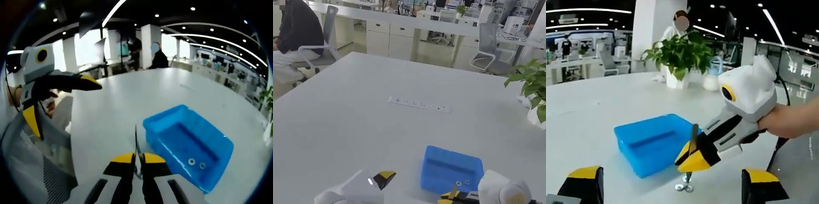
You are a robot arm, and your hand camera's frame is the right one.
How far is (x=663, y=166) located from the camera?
26.0cm

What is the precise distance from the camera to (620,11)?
3.926 m

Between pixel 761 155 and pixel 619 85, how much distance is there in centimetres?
81.0

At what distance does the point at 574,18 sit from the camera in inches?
139.54

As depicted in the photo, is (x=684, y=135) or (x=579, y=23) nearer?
(x=684, y=135)

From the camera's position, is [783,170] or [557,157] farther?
[783,170]

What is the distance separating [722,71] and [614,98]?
23.85 inches

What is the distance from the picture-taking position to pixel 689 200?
0.654ft

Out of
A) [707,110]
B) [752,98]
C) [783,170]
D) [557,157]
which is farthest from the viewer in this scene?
[707,110]

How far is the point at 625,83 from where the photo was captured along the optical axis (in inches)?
33.77

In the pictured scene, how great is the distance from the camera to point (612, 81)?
894 millimetres

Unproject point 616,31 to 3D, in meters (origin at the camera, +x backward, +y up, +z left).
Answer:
(-4.607, 2.676, 2.482)

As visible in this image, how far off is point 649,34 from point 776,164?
325.1 centimetres

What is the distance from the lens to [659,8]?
2706 mm

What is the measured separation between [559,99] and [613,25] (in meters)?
5.293

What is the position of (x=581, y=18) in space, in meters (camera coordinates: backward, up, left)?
(-3.718, 3.094, 3.669)

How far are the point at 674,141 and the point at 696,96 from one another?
0.404 m

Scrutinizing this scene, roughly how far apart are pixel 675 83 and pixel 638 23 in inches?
125.42

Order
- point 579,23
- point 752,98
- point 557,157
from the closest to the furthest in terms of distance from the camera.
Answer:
point 752,98
point 557,157
point 579,23

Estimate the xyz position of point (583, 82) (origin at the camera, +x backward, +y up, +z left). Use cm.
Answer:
(-82.5, 13.4, 68.3)

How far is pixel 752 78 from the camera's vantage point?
6.62 inches

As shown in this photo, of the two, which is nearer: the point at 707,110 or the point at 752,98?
the point at 752,98

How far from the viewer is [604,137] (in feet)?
1.081
